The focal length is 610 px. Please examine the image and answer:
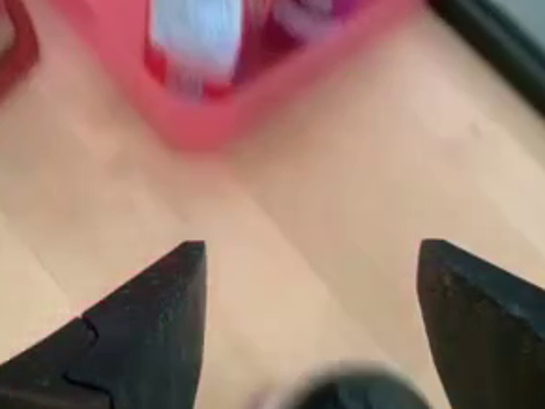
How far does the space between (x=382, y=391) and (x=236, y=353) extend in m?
0.113

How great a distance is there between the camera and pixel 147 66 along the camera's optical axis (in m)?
0.255

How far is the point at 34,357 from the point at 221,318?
208 mm

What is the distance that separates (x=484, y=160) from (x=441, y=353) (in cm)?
24.2

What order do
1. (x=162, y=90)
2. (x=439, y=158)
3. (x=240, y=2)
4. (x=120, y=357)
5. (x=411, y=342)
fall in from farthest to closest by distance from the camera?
(x=439, y=158) → (x=411, y=342) → (x=162, y=90) → (x=240, y=2) → (x=120, y=357)

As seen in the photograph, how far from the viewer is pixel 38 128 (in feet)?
0.930

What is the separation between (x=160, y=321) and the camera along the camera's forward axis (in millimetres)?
75

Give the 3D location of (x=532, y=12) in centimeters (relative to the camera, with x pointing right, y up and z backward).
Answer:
(64.0, 47.4, -147.9)

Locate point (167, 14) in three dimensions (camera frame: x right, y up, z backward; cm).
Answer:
(-3.8, 6.9, -21.6)

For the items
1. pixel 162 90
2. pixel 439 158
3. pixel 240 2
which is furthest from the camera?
pixel 439 158

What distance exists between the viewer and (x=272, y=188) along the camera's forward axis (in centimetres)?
29.5

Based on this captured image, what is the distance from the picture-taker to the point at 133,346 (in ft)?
0.221

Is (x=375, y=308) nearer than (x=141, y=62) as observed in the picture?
No

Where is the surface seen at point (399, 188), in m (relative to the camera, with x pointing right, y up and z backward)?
(0.063, 0.008, -0.307)

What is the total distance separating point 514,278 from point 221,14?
0.152 m

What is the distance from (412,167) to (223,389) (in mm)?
143

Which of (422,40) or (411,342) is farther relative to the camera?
(422,40)

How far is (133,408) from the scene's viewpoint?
66mm

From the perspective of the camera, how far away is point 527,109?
336 mm

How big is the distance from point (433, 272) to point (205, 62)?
6.28 inches

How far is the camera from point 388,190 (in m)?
0.305

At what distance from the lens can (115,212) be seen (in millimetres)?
277

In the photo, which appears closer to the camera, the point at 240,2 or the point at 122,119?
the point at 240,2
